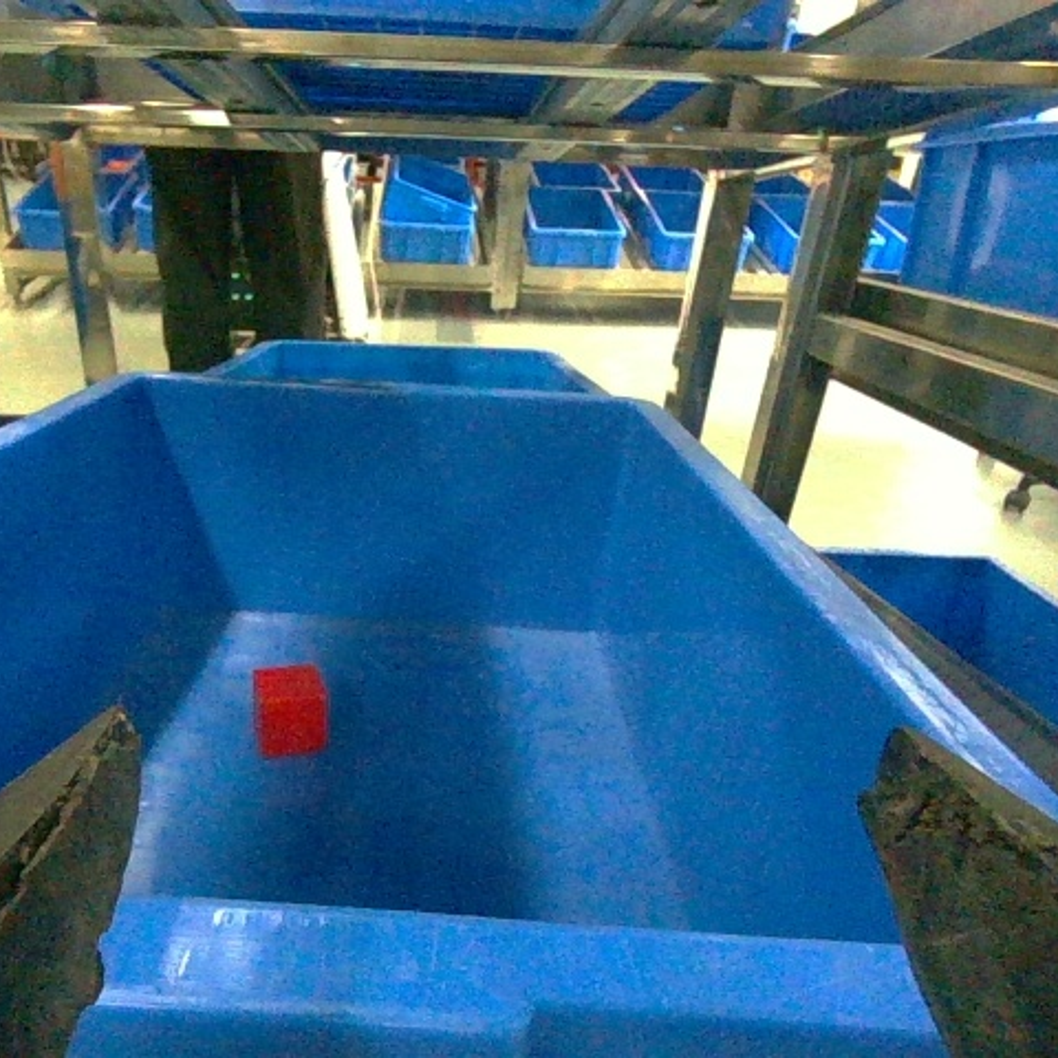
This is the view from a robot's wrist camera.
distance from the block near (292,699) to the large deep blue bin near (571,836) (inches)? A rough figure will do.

6

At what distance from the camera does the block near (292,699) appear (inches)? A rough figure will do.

18

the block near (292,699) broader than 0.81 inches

Yes.

